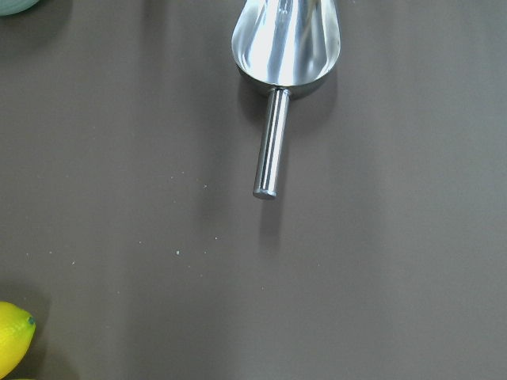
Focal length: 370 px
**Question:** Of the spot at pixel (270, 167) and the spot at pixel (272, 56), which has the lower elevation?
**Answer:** the spot at pixel (272, 56)

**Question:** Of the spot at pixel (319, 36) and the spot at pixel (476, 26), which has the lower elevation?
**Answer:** the spot at pixel (476, 26)

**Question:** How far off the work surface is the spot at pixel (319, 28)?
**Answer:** about 2.6 cm

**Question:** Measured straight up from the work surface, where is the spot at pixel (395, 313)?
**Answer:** about 0.0 cm

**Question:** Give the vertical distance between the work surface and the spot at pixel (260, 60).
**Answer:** about 3.0 cm

